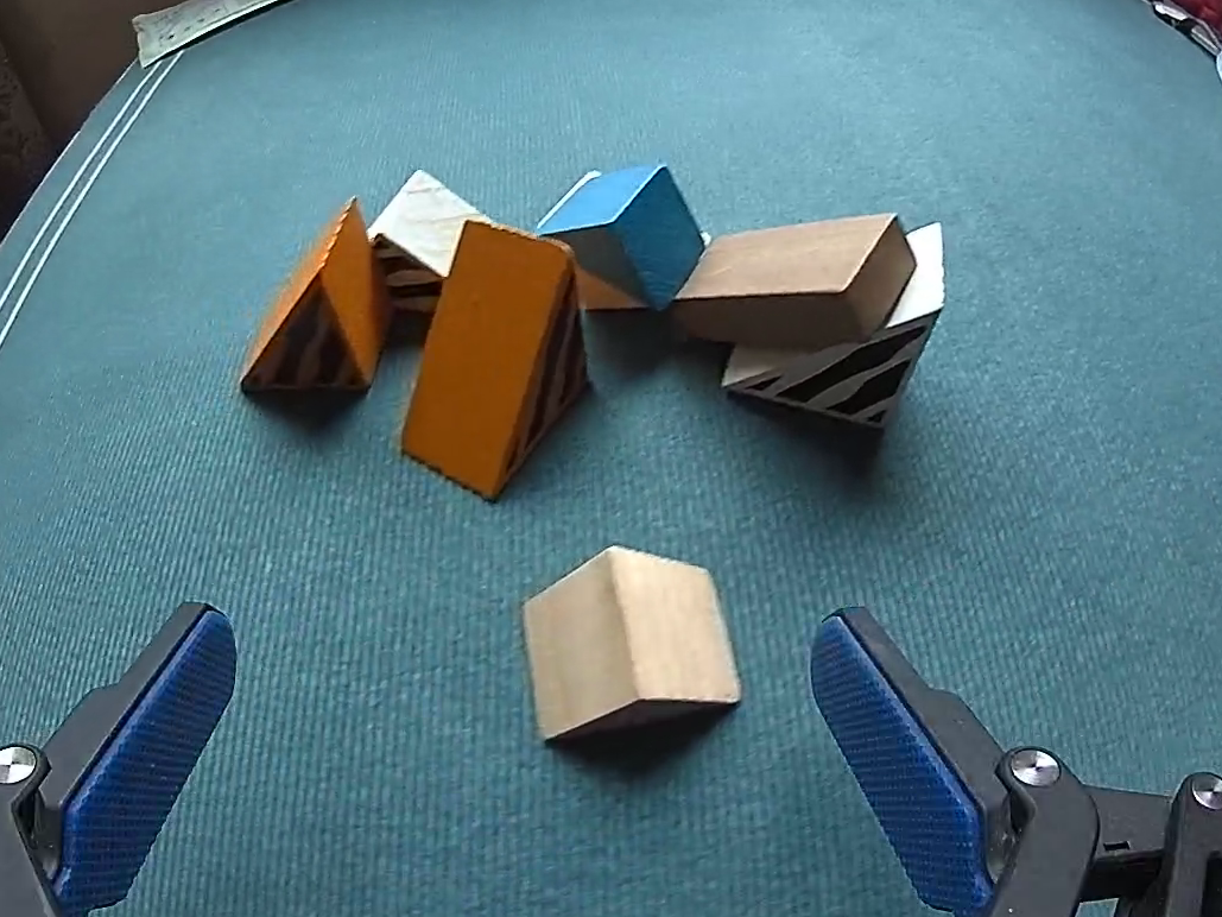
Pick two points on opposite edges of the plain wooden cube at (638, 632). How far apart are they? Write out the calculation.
Physical size ≈ 3.9 cm
Opposite edges: (529, 655), (721, 616)
Apparent size = √((721 - 529)² + (655 - 616)²) = 196 px
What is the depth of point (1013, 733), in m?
0.111
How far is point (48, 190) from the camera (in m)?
0.322
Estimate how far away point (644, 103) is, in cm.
26.9
